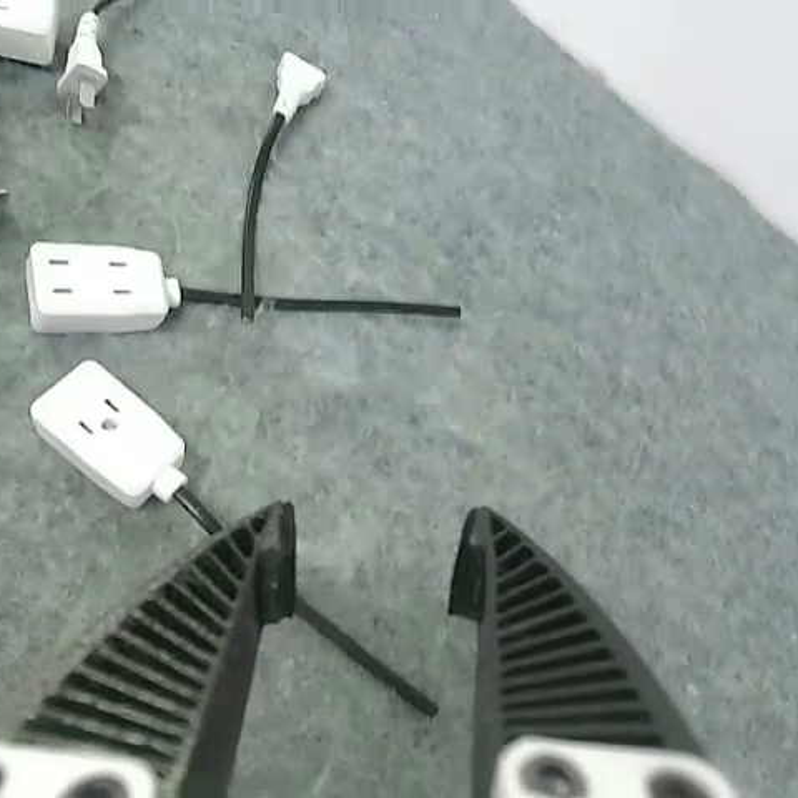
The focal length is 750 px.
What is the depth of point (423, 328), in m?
0.356
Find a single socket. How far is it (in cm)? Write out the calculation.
Pixel: (105, 433)
Edges: (54, 385), (175, 491)
Size in the image = sqrt((175 - 54)**2 + (491 - 385)**2) = 161 px
Actual size ~ 5.6 cm
Depth = focal length * actual size / size in the image = 750 * 5.6 / 161 = 26.1 cm
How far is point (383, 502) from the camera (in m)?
0.312
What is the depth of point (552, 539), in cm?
33.8
